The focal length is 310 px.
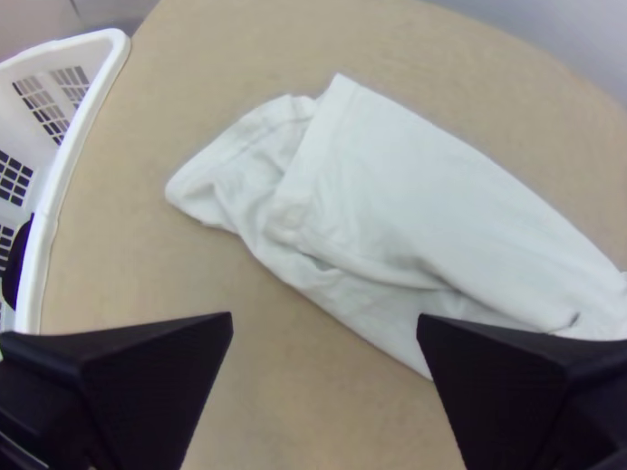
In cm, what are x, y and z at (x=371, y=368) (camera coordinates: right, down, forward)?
(3.8, 8.9, 19.3)

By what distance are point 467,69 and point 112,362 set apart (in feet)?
1.18

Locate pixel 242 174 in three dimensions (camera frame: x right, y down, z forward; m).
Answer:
(-0.048, -0.041, 0.203)

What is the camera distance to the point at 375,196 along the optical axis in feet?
0.65

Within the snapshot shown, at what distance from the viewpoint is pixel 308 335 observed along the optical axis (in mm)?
196

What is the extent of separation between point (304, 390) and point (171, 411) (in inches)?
5.45

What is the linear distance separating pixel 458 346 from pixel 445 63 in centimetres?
29.7

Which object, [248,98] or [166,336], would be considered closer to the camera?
[166,336]

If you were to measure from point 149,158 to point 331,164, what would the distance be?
0.474ft

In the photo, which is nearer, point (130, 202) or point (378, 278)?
point (378, 278)

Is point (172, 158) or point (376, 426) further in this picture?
point (172, 158)

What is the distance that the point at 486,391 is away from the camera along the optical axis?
0.206 feet

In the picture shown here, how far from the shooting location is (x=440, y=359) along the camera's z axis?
3.49 inches

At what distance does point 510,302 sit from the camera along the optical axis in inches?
6.98

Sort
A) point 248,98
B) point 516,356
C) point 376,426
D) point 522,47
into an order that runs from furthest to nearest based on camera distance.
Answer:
point 522,47, point 248,98, point 376,426, point 516,356

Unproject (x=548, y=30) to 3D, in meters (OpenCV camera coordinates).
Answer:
(0.417, -0.374, 0.347)

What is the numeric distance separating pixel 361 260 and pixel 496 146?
181 mm

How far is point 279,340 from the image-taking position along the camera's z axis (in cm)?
19.5

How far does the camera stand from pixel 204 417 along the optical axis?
0.583 ft

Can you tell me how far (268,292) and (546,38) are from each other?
0.63 metres

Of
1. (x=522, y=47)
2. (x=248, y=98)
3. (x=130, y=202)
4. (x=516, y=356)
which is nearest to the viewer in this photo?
(x=516, y=356)

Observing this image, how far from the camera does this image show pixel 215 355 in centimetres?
9.3

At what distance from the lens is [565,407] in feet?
0.12
